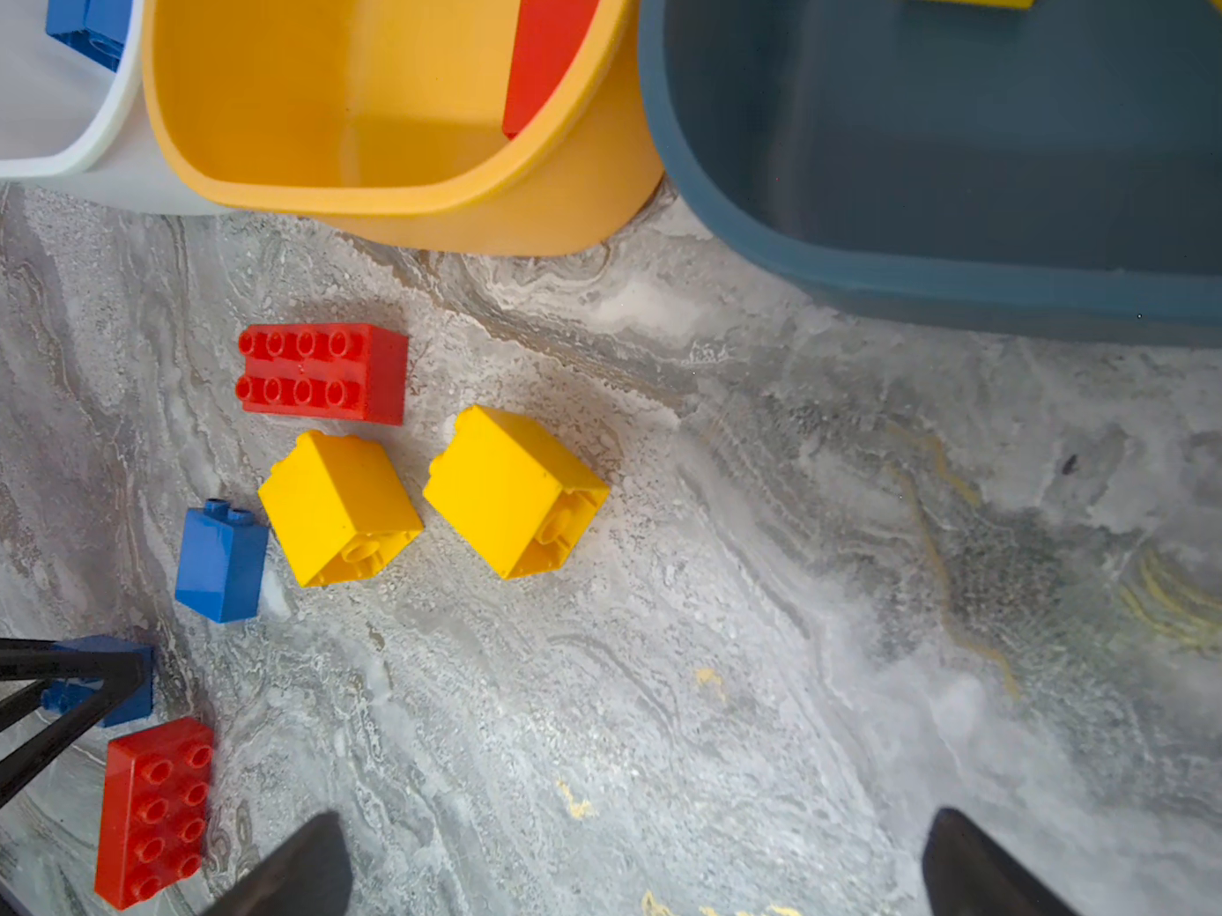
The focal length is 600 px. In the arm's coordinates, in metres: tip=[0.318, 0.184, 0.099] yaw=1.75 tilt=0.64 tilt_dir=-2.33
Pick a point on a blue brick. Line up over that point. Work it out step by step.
Blue brick: at (224, 543)
Spot straight below the gripper: (742, 700)
Gap right in the image ≈ -0.209 m
Gap up in the image ≈ 0.041 m
Image right, in the arm's axes = (cos(yaw), sin(yaw)) = (cos(1.75), sin(1.75)) = (-0.178, 0.984)
Image up, in the arm's axes = (-sin(yaw), cos(yaw)) = (-0.984, -0.178)
Move = gap right × image right + gap up × image up = -0.209 × (-0.178, 0.984) + 0.041 × (-0.984, -0.178) = (-0.003, -0.213) m
New position = tip + move = (0.318, 0.184) + (-0.003, -0.213) = (0.315, -0.029) m
Length of the move = √((-0.003)² + (-0.213)²) = 0.213 m
Already lined up (within 0.02 m)? 0.213 ≥ 0.02, so no
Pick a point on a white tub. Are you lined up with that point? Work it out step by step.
White tub: at (24, 114)
Spot straight below the gripper: (742, 700)
Gap right in the image ≈ -0.311 m
Gap up in the image ≈ 0.220 m
Image right, in the arm's axes = (cos(yaw), sin(yaw)) = (cos(1.75), sin(1.75)) = (-0.178, 0.984)
Image up, in the arm's axes = (-sin(yaw), cos(yaw)) = (-0.984, -0.178)
Move = gap right × image right + gap up × image up = -0.311 × (-0.178, 0.984) + 0.220 × (-0.984, -0.178) = (-0.161, -0.345) m
New position = tip + move = (0.318, 0.184) + (-0.161, -0.345) = (0.157, -0.161) m
Length of the move = √((-0.161)² + (-0.345)²) = 0.381 m
Lined up (within 0.02 m)? 0.381 ≥ 0.02, so no
